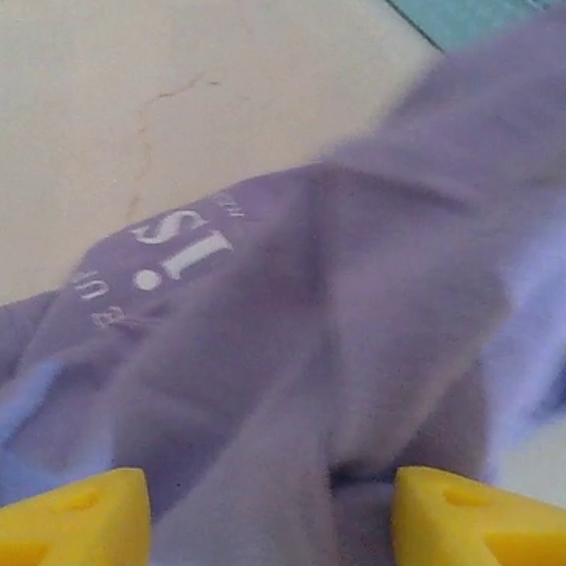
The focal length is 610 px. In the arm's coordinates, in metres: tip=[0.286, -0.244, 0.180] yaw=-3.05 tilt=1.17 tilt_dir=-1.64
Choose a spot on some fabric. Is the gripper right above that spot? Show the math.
Fabric: at (355, 315)
Where the gripper would land: (241, 528)
Error right in the image ≈ 0.011 m
Error up in the image ≈ 0.027 m
Image right, in the arm's axes = (cos(yaw), sin(yaw)) = (cos(-3.05), sin(-3.05)) = (-0.996, -0.091)
Image up, in the arm's axes = (-sin(yaw), cos(yaw)) = (0.091, -0.996)
Move = error right × image right + error up × image up = 0.011 × (-0.996, -0.091) + 0.027 × (0.091, -0.996) = (-0.008, -0.028) m
Goal = tip + move = (0.286, -0.244) + (-0.008, -0.028) = (0.278, -0.272) m
Distance to move = √((-0.008)² + (-0.028)²) = 0.029 m
Lined up (within 0.02 m)? 0.029 ≥ 0.02, so no
